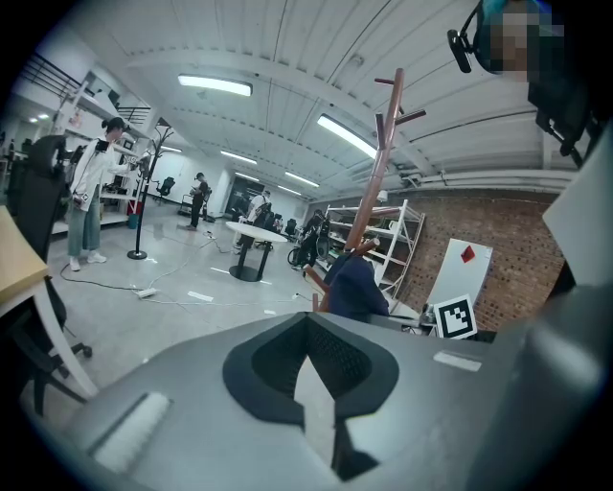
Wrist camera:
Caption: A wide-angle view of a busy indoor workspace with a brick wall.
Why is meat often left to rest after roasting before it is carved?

Resting lets the juices settle back into the meat so that fewer run out when it is cut.

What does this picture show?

A fisheye view of a large indoor workspace with several people standing around, a brown coat stand, a round white table, shelving and a dark gripper in the foreground.

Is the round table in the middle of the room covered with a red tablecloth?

No, the round table has a bare white top.

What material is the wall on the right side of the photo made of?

Brick

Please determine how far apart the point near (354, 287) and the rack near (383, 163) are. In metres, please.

0.3 metres.

